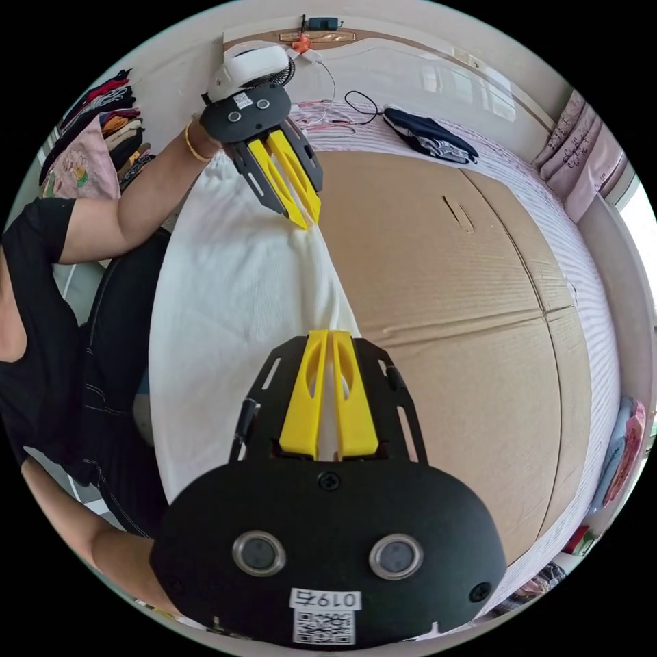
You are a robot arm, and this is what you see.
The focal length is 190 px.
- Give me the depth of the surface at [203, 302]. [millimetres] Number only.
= 334
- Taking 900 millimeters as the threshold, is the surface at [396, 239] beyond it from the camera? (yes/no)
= no
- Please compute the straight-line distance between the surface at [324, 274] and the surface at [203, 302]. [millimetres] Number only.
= 243
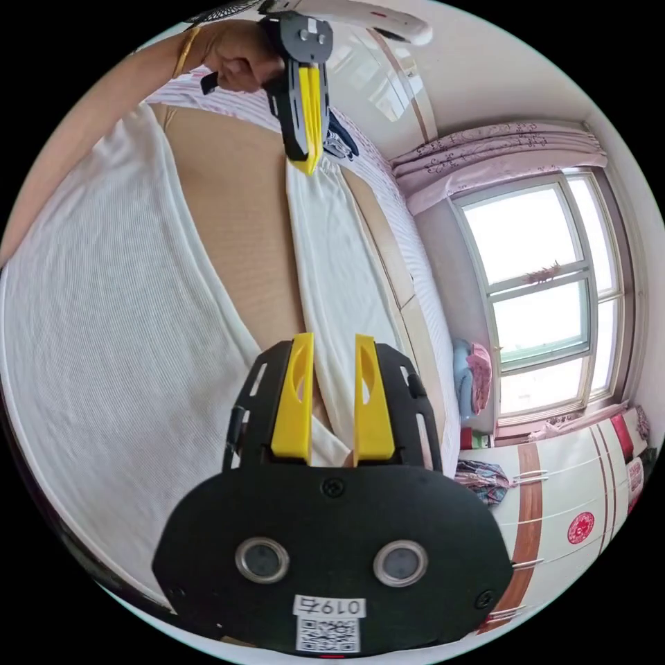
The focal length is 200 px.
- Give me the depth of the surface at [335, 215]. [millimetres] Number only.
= 572
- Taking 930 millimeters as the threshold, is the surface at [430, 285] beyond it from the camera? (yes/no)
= yes
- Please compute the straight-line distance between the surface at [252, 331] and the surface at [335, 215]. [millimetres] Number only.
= 500
